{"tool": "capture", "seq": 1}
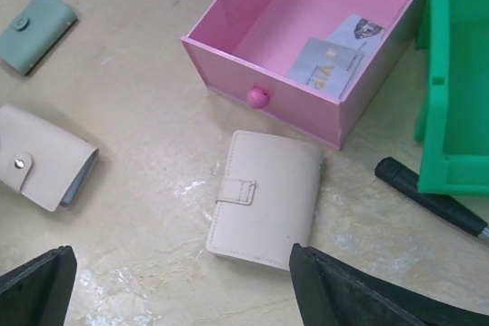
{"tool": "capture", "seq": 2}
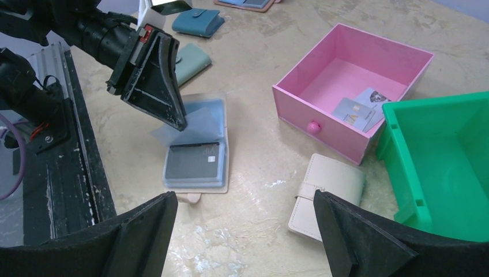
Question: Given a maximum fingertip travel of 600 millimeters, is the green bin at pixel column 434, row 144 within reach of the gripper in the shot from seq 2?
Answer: Yep.

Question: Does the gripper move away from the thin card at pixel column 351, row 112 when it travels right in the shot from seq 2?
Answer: Nope.

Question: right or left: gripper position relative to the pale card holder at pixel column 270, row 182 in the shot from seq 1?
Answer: Left.

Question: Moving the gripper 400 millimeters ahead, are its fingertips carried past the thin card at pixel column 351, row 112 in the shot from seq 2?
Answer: Yep.

